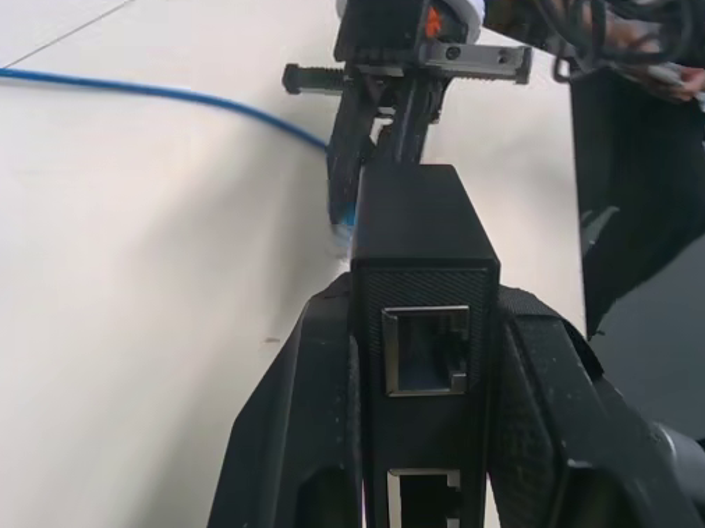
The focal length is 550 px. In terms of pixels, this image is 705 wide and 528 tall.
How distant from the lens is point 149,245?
10.58 inches

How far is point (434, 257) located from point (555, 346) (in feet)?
0.063

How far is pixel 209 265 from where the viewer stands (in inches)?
10.63

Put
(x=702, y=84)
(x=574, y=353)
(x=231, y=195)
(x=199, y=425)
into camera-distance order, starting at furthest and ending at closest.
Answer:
1. (x=702, y=84)
2. (x=231, y=195)
3. (x=199, y=425)
4. (x=574, y=353)

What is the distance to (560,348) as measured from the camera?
0.226 ft

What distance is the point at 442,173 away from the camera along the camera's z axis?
0.110 meters

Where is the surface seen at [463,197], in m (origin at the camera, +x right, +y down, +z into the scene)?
(0.020, -0.012, 0.097)

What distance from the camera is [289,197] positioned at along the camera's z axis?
0.317 m

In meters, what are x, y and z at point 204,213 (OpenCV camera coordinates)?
(-0.078, -0.027, 0.291)

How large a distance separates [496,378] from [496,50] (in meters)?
0.176

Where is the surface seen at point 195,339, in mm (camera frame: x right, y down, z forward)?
(-68, 33, 242)

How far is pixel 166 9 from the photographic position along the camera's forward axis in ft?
1.414

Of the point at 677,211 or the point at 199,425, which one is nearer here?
the point at 199,425

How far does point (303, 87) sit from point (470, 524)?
9.65 inches

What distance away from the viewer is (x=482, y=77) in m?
0.220

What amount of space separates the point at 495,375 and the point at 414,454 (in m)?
0.016

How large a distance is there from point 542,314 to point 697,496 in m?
0.405

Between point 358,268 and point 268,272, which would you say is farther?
point 268,272

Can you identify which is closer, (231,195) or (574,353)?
(574,353)

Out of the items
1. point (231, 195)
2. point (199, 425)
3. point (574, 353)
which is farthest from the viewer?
point (231, 195)

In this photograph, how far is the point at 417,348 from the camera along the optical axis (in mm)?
74

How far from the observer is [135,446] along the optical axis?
20.5cm
